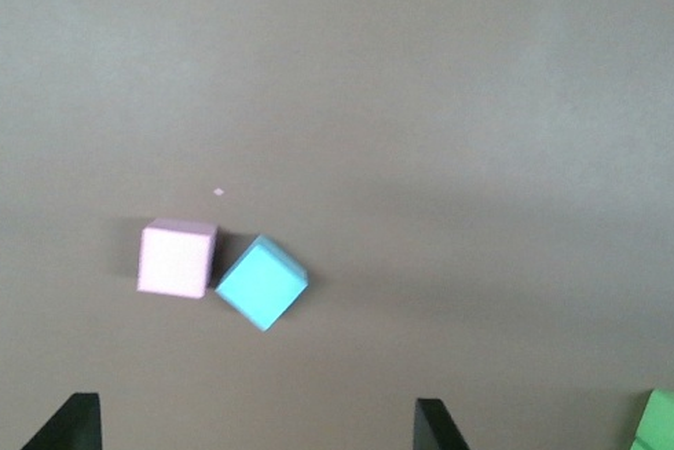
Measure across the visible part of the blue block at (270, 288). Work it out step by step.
Actual size ≈ 6.7 cm
Edges: (237, 260), (290, 306)
Size in the image = √((290 − 237)² + (306 − 260)²) = 70 px
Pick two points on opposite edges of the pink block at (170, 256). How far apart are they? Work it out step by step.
Actual size ≈ 6.5 cm
Edges: (141, 253), (210, 262)
Size in the image = √((210 − 141)² + (262 − 253)²) = 70 px
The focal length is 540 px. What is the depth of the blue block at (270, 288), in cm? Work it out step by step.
Distance from the camera = focal length × actual size ÷ size in the image = 540 × 6.7 ÷ 70 = 51.7 cm
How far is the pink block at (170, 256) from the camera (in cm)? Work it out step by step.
Distance from the camera = focal length × actual size ÷ size in the image = 540 × 6.5 ÷ 70 = 50.1 cm
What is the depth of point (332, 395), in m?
0.585
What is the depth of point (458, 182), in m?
0.545
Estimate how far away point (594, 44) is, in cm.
52.3
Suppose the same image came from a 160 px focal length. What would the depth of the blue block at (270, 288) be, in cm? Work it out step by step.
Distance from the camera = focal length × actual size ÷ size in the image = 160 × 6.7 ÷ 70 = 15.3 cm
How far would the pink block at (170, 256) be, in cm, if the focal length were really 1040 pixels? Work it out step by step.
Distance from the camera = focal length × actual size ÷ size in the image = 1040 × 6.5 ÷ 70 = 96.6 cm
